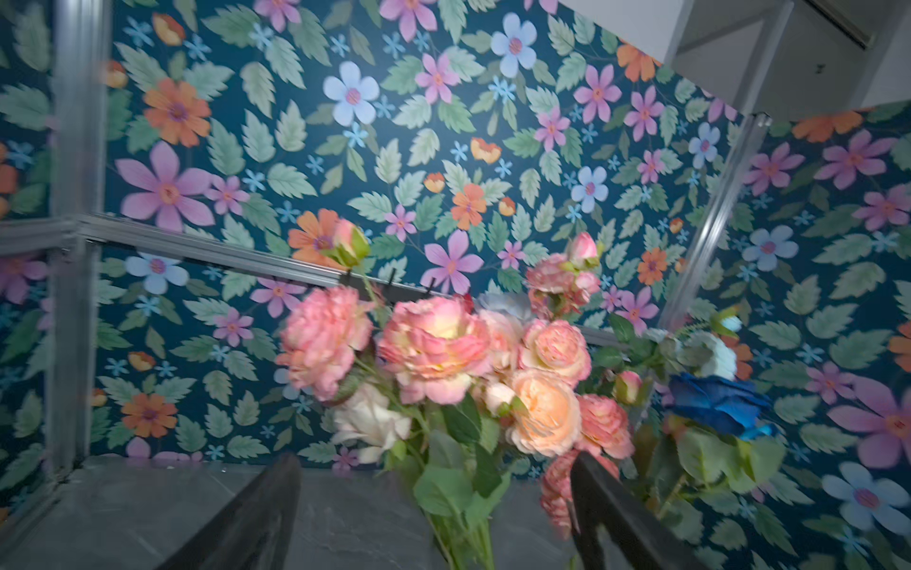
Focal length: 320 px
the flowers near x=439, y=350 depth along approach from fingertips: 8.8 cm
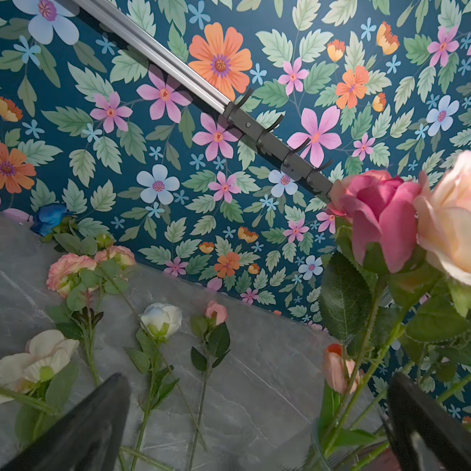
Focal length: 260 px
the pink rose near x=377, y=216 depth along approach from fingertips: 8.1 cm
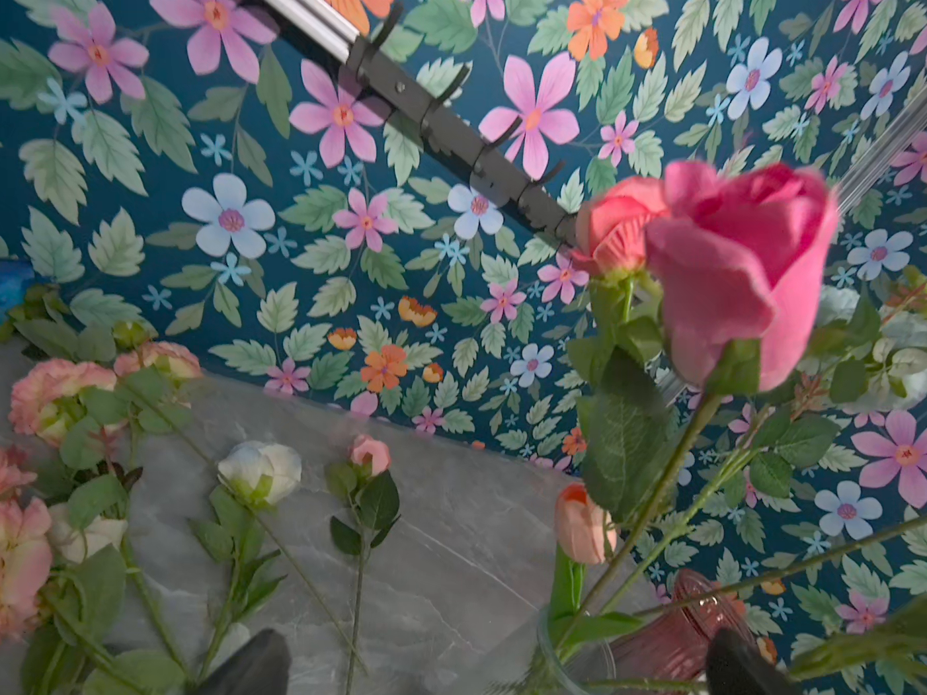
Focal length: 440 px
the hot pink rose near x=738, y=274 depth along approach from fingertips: 4.6 cm
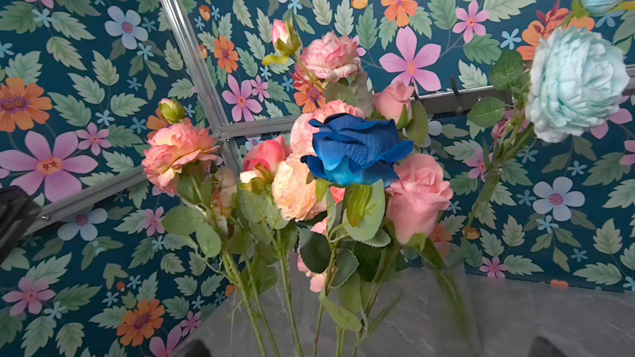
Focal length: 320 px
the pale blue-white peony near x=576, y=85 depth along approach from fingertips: 16.2 cm
